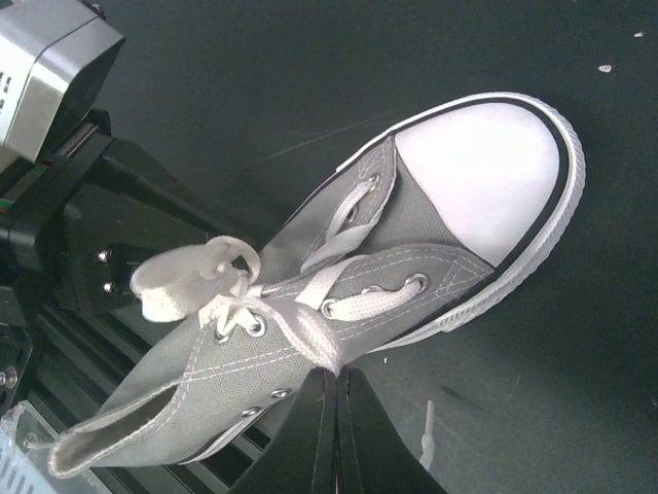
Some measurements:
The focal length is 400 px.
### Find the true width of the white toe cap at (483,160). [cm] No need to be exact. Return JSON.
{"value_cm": 5}

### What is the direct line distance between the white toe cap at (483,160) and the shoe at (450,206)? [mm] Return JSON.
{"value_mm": 21}

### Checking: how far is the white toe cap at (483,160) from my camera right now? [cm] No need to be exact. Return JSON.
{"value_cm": 15}

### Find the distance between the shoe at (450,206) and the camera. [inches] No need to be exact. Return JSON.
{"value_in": 6}

